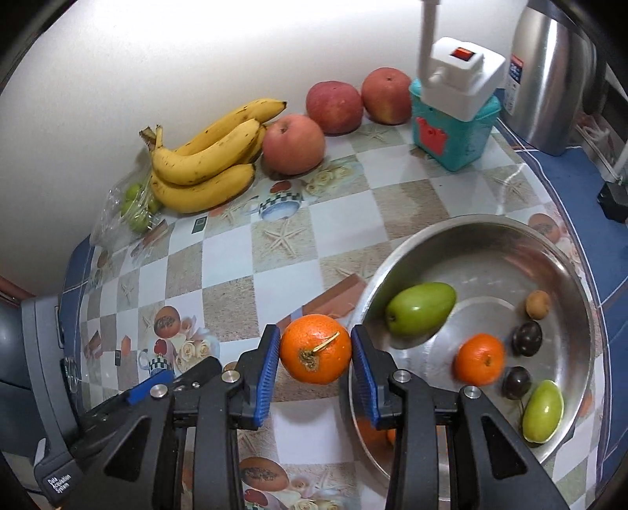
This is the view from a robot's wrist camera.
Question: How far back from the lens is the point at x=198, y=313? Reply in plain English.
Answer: The range from the camera to the point at x=198, y=313 is 24.0 cm.

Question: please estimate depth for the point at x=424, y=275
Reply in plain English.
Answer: The camera is separated from the point at x=424, y=275 by 18.1 cm.

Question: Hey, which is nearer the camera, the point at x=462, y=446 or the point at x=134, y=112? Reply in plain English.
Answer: When the point at x=462, y=446 and the point at x=134, y=112 are compared by distance to the camera, the closer is the point at x=462, y=446.

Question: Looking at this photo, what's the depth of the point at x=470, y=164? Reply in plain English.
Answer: The point at x=470, y=164 has a depth from the camera of 21.6 cm.

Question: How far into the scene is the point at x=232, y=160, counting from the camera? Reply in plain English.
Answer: From the lens, the point at x=232, y=160 is about 25.2 cm away.

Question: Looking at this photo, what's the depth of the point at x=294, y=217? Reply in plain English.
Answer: The range from the camera to the point at x=294, y=217 is 24.6 cm.

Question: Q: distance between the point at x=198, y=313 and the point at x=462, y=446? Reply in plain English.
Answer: The point at x=198, y=313 and the point at x=462, y=446 sit about 25.7 cm from each other.

